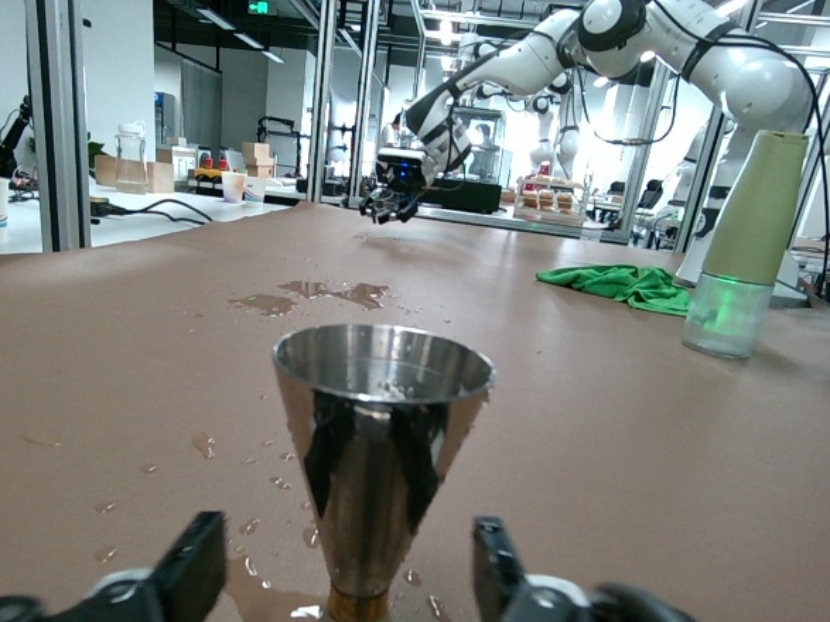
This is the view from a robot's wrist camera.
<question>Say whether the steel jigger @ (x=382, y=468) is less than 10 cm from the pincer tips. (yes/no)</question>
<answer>yes</answer>
